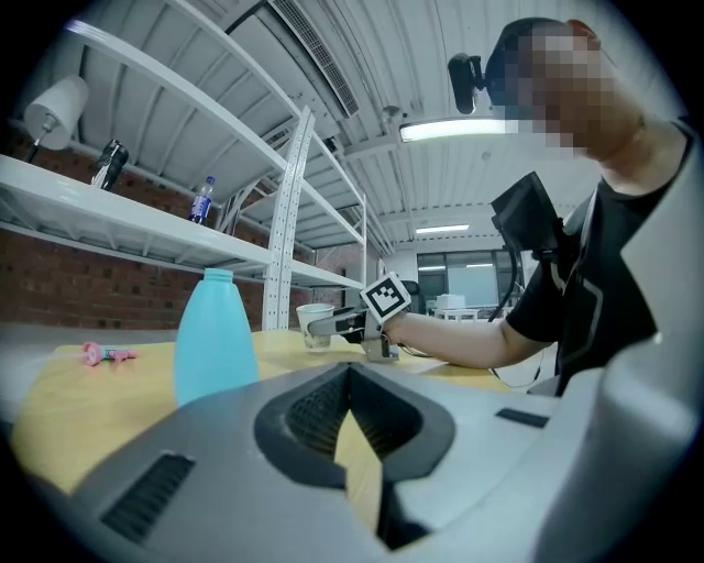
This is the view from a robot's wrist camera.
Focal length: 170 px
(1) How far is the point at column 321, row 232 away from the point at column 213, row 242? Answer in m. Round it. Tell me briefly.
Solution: Looks like 1.0m.
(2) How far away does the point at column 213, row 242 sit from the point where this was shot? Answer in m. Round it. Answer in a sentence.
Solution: I'd estimate 0.4m.
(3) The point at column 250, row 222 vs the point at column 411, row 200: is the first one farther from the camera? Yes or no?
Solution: No.
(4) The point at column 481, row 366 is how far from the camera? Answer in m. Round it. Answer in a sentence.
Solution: The camera is 0.2m from the point at column 481, row 366.
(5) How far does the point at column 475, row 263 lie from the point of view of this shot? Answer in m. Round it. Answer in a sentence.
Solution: I'd estimate 4.4m.
